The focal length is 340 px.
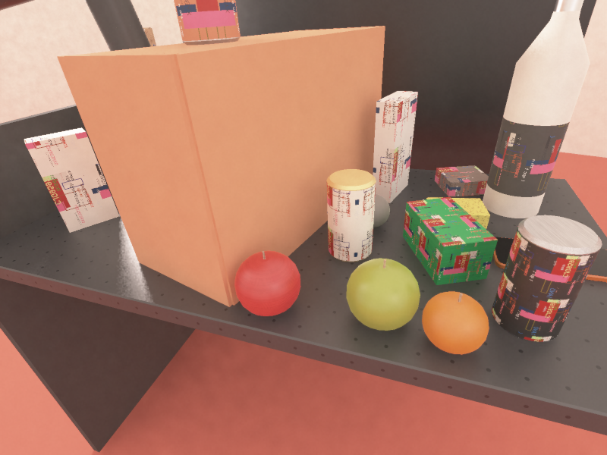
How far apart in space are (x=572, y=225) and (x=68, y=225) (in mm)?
744

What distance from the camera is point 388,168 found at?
607 millimetres

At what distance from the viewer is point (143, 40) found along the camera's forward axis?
0.614 m

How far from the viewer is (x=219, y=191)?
36.2 centimetres

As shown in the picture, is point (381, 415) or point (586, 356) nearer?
point (586, 356)

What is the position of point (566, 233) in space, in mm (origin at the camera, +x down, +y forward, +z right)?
(5, 315, 246)

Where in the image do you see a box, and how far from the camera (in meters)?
(461, 180), 0.635 meters

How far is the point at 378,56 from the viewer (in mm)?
611

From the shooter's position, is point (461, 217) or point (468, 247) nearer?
point (468, 247)

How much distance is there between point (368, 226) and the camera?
0.466m

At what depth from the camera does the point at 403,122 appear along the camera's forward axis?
585mm

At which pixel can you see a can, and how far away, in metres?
(350,214), 0.447 metres

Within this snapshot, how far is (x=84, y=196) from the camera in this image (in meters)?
0.611

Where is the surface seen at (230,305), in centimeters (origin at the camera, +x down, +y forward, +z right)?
(10.0, 43.1, -9.4)

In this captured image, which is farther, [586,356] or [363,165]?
[363,165]

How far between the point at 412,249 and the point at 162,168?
0.361 m

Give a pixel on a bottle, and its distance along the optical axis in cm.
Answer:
(537, 114), 48.4 cm

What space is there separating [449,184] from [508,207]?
110 millimetres

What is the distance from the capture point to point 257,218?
42.9 centimetres

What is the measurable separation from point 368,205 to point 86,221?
1.718 feet
